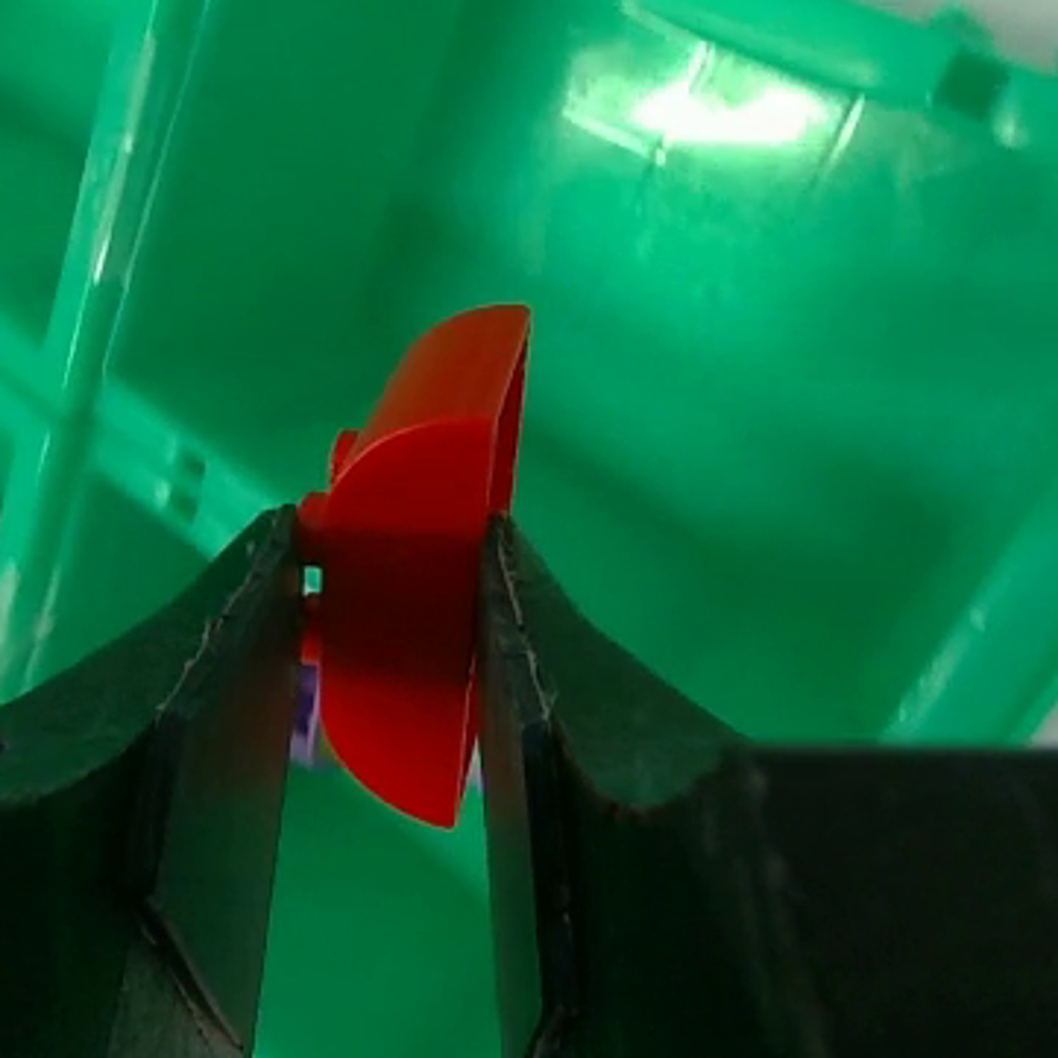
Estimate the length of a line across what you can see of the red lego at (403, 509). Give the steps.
True size ≈ 6.1 cm
Endpoints: (364, 785), (429, 333)
Apparent size = √((429 − 364)² + (785 − 333)²) = 457 px
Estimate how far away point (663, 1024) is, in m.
0.044
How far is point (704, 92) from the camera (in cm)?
22.8
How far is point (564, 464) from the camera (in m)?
0.257
